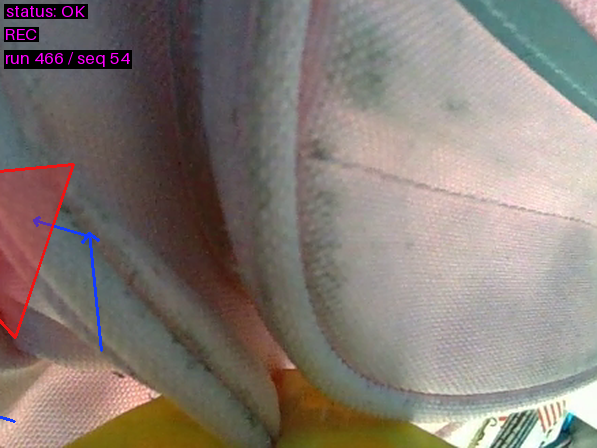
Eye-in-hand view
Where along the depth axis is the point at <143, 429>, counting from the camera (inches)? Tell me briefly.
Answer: 2.7 inches from the camera.
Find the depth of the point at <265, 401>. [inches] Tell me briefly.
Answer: 2.9 inches or so.
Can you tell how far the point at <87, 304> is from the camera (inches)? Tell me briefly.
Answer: Around 2.4 inches.
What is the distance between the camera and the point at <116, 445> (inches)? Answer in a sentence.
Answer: It's roughly 2.6 inches from the lens.
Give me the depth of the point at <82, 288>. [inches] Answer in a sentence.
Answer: The point at <82, 288> sits about 2.4 inches away.
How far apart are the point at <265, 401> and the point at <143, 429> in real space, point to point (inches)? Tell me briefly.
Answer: 0.7 inches or so.
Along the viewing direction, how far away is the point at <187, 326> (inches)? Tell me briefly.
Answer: About 2.6 inches.
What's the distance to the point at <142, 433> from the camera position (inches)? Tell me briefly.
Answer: Close to 2.7 inches.
